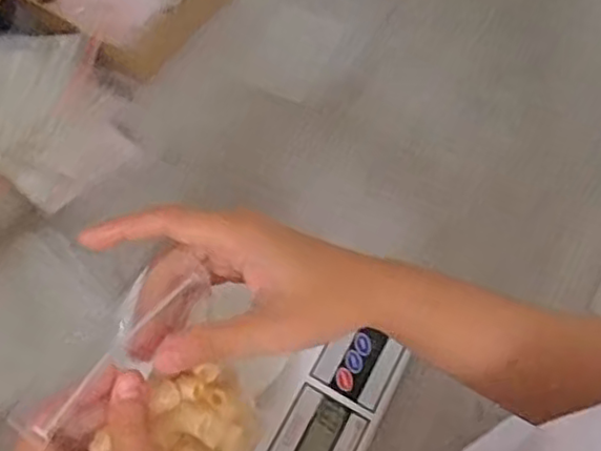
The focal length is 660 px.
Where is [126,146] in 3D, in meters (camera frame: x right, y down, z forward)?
(-0.164, -0.076, 0.630)

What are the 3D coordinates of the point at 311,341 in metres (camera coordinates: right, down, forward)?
(0.005, 0.053, 0.313)

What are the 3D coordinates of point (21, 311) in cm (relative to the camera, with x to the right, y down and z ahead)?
(-22.6, 6.9, 55.7)

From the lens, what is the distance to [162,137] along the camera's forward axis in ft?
2.103

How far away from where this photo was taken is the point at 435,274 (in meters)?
0.346

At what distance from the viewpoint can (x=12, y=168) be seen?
23.03 inches

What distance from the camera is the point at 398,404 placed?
0.514 m

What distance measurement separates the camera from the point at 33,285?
0.566 metres

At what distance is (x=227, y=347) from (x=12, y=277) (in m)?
0.338

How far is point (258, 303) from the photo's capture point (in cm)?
30.8

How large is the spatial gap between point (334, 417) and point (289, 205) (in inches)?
8.82

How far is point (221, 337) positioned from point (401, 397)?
0.254 m

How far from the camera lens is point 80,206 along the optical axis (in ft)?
1.975

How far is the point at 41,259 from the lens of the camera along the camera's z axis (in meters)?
0.575

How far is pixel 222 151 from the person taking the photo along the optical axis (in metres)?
0.652
